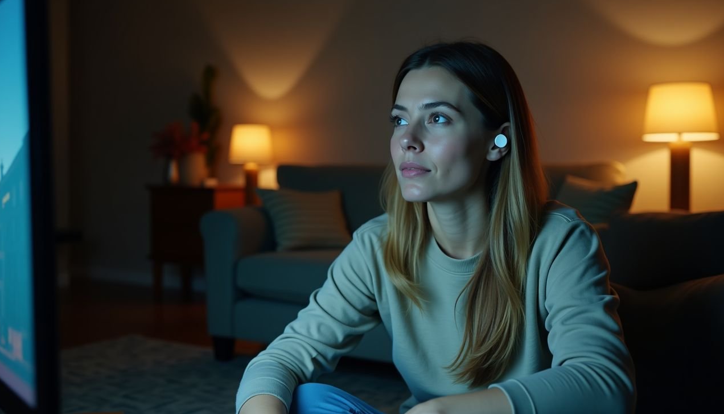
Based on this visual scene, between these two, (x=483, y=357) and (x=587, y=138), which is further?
(x=587, y=138)

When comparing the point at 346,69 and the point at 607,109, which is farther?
the point at 346,69

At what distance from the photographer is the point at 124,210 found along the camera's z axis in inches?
231

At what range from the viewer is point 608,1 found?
387 centimetres

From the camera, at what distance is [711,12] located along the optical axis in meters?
3.60

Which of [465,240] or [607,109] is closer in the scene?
[465,240]

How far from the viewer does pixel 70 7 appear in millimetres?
6010

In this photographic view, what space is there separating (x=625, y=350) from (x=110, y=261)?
5.47 m

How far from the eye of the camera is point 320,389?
46.8 inches

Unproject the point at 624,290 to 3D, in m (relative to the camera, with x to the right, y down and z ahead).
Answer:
(0.49, 0.16, 1.41)

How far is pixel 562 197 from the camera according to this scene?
3144 millimetres

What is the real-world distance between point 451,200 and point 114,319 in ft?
11.2

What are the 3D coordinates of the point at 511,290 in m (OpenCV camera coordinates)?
(0.25, 0.14, 1.25)

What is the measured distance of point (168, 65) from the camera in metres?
5.57

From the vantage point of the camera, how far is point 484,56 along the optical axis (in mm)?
1258

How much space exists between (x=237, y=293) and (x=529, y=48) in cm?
209

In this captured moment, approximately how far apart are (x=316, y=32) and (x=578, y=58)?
1.75 metres

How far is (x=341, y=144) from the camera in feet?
15.8

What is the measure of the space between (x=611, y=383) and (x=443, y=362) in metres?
0.36

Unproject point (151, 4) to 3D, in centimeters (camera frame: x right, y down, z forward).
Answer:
(-158, -152, 559)

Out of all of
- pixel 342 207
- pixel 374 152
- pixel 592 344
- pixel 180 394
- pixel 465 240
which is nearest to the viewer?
pixel 592 344

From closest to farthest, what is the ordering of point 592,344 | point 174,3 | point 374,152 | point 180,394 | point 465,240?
point 592,344, point 465,240, point 180,394, point 374,152, point 174,3

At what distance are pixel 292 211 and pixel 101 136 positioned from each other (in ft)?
9.82
